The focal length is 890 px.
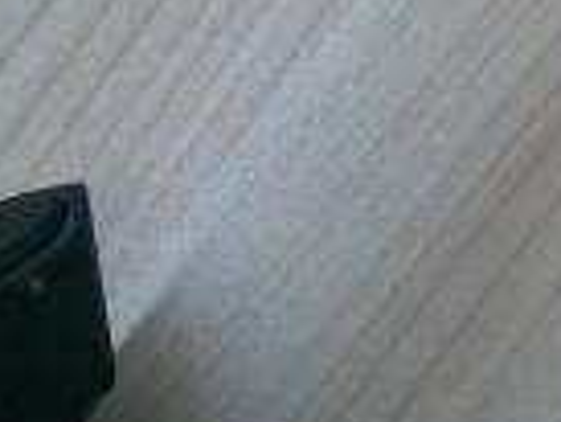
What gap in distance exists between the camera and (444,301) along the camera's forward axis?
0.328 ft

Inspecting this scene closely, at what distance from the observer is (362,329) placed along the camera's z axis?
0.328ft

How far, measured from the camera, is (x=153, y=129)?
116 mm

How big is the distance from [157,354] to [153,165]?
2.4 cm

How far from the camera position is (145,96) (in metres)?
0.118

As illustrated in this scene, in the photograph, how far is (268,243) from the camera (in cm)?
10.6

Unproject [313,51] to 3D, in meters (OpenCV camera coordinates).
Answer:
(0.005, -0.021, 0.117)

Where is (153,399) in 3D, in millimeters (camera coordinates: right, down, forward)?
(-13, 21, 100)

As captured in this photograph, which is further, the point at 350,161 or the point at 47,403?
the point at 350,161

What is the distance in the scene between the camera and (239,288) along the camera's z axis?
105 mm

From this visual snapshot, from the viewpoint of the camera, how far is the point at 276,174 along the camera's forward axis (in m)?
0.110

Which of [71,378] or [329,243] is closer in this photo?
[71,378]

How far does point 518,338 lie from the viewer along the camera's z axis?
9.7 cm

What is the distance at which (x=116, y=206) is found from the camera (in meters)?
0.112

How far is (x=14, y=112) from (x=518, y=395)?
0.072 m

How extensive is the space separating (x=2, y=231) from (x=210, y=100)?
0.041m

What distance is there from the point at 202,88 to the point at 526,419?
0.058 m

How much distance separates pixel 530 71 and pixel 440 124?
1.4 centimetres

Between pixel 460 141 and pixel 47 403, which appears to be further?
pixel 460 141

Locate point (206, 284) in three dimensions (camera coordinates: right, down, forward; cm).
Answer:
(-0.8, 0.9, 10.5)

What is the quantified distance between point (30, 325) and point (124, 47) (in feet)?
0.175
